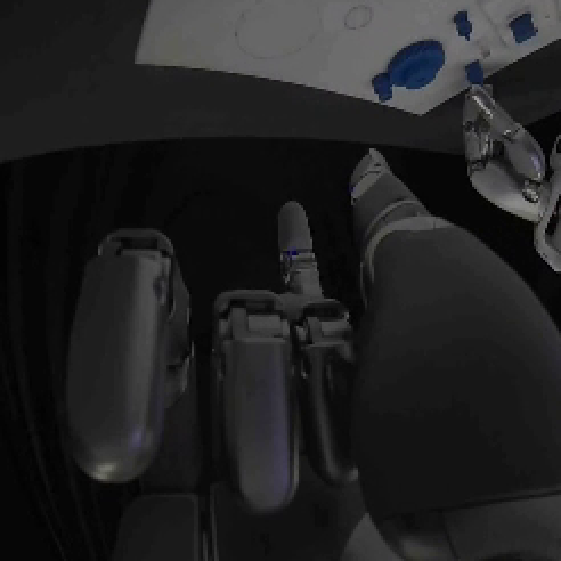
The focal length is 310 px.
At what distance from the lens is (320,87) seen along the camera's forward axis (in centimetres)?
28.7

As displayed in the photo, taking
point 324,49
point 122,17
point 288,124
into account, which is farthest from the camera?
point 288,124

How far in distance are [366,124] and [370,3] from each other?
0.798ft

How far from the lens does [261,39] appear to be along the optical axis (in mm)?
204

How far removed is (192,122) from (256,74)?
0.085 metres

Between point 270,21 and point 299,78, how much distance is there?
0.081m

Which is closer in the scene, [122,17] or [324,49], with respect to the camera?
[122,17]

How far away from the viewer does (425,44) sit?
0.755 ft

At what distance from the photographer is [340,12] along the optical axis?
0.189 meters

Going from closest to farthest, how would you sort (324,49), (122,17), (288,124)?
(122,17)
(324,49)
(288,124)

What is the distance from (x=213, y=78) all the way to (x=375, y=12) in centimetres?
13.8

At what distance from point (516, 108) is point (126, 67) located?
0.643m

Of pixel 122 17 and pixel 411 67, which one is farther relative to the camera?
pixel 411 67

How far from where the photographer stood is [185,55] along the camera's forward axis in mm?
200

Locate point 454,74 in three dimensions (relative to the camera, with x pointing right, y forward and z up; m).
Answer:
(0.204, 0.299, 0.208)

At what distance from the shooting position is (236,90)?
0.868ft

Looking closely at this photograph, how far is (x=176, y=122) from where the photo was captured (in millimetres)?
285

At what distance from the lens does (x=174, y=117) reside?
277 mm

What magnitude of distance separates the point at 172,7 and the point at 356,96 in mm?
227

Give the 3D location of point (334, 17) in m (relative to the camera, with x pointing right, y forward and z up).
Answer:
(0.031, 0.193, 0.157)

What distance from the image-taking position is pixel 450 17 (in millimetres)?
199

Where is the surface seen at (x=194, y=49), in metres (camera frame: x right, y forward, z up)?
(-0.068, 0.197, 0.130)

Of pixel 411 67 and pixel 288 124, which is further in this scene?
pixel 288 124
